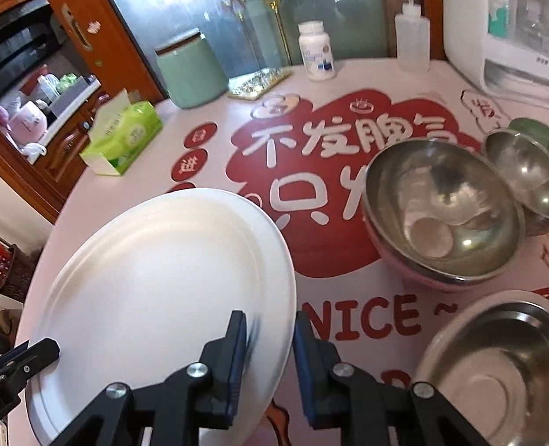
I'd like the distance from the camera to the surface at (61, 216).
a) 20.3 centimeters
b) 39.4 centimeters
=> b
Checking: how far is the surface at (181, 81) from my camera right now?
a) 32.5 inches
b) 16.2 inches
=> b
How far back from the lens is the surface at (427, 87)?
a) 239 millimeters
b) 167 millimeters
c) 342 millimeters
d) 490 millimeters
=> c
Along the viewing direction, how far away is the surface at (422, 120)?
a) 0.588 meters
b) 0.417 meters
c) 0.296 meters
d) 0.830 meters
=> c
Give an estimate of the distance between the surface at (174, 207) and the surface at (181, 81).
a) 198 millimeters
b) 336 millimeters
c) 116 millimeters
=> b
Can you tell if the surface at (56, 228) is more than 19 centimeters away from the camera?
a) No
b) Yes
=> b
